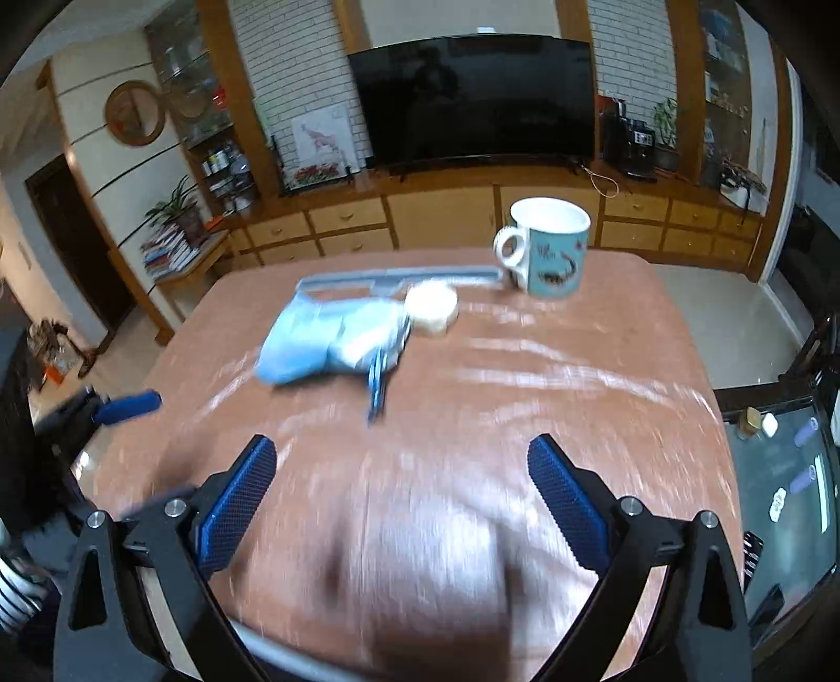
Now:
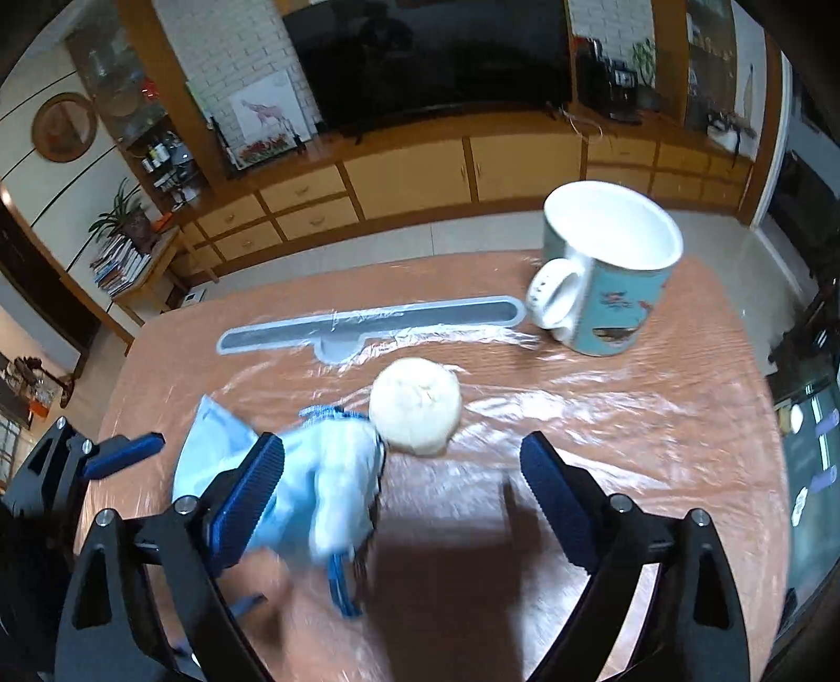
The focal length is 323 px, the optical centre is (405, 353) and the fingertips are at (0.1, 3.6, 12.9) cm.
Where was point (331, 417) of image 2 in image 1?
[382, 303]
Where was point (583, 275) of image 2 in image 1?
[526, 238]
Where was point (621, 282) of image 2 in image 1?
[546, 239]
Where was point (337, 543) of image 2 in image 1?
[381, 342]
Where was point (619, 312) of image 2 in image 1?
[550, 261]
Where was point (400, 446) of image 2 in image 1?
[420, 322]
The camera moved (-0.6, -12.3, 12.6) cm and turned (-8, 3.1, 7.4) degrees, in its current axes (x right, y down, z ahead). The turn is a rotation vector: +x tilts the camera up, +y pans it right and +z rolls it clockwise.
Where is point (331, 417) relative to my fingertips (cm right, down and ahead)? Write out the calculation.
Same point in image 1: (382, 303)
Lens distortion: small
Corrected for the turn = (382, 303) rotated by (8, -3.1, -7.4) degrees = (354, 260)
Shift in y = 260 - 417 = -157 px
Pixels from centre = 260 - 353 = -93 px
Depth = (focal length * move down - pixels from centre * move ahead) / shift = (323 * (-12.3) - (-93) * 12.6) / (-157) = (-3972.9 - (-1171.8)) / (-157) = -2801.1 / (-157) = 17.8 cm
Right of the camera = (x - centre x) * depth / focal length = (331 - 405) * 17.8 / 323 = -4.1 cm
Down from the camera = (y - centre y) * depth / focal length = (417 - 353) * 17.8 / 323 = 3.5 cm
Offset = (right, down, depth) - fingertips = (-4.1, 3.5, 17.8) - (0.1, 3.6, 12.9) = (-4.2, -0.1, 4.9) cm
Is that point where the fingertips would close? no
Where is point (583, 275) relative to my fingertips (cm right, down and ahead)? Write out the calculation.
Same point in image 1: (526, 238)
Lens distortion: too large to triangulate
Depth by eye ~ 14.0 cm
Right of the camera ~ 8.9 cm
Down from the camera ~ -3.9 cm
Offset = (right, down, depth) - fingertips = (8.9, -3.9, 14.0) - (0.1, 3.6, 12.9) = (8.8, -7.5, 1.1) cm
Is that point where the fingertips would close? no
